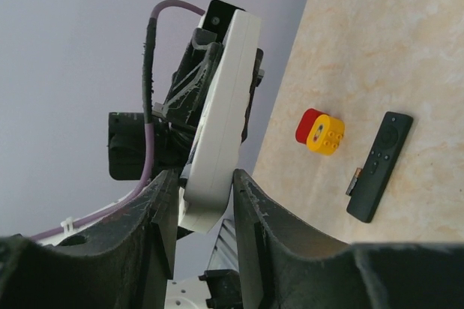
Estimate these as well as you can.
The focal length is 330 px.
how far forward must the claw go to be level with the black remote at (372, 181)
14.4cm
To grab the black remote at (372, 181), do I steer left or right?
Right
